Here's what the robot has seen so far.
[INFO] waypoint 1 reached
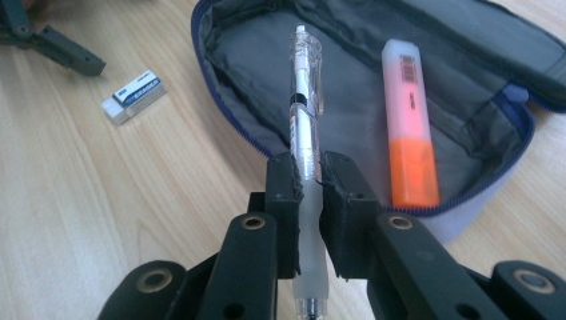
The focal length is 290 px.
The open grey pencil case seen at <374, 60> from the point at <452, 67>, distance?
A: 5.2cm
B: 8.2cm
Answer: A
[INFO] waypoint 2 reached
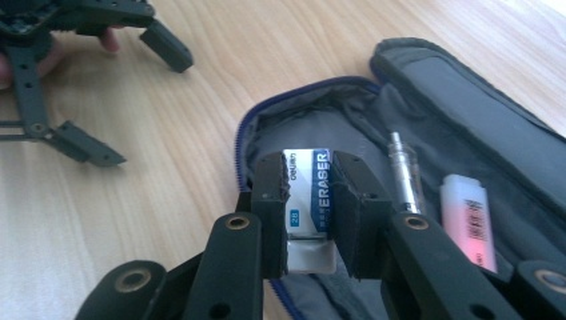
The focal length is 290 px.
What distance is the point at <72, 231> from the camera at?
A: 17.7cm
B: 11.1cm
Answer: A
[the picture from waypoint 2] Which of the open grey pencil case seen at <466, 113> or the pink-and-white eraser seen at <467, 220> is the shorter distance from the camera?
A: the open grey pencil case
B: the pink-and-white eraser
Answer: B
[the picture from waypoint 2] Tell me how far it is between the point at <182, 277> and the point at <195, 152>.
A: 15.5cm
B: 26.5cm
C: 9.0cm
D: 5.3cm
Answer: A
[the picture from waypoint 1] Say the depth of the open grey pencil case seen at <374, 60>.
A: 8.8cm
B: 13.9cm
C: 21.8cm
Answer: C
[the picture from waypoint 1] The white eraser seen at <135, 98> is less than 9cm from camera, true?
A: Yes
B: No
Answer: B
